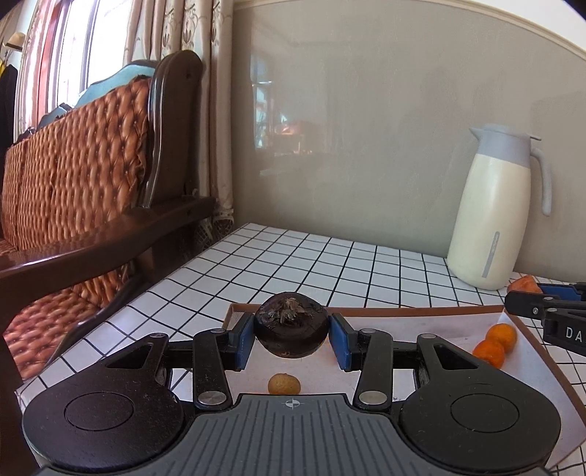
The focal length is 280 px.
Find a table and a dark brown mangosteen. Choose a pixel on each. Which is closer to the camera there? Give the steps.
Table: at (293, 264), depth ≈ 44.8 cm
Dark brown mangosteen: at (291, 328), depth ≈ 13.3 cm
Comparison: 13.3 < 44.8
Answer: dark brown mangosteen
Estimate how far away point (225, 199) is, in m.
0.618
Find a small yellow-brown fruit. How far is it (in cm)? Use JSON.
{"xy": [284, 383], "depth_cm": 20.1}
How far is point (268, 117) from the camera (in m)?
0.552
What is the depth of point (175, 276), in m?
0.388
